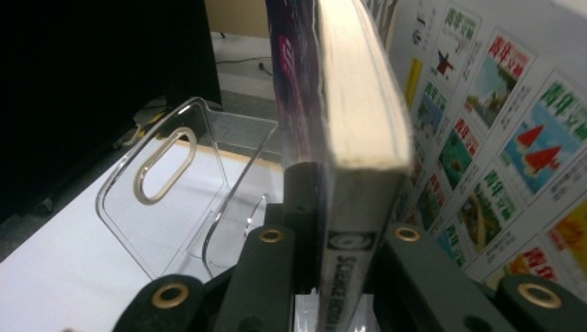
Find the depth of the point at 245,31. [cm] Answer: 162.1 cm, roughly.
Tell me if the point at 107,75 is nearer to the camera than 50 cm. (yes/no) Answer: no
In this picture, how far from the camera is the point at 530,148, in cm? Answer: It's roughly 9.4 cm from the lens.
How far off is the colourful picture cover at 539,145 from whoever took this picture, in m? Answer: Looks like 0.091 m.
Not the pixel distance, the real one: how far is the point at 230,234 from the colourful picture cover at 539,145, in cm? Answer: 19.5 cm
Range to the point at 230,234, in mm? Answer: 230 mm, roughly.
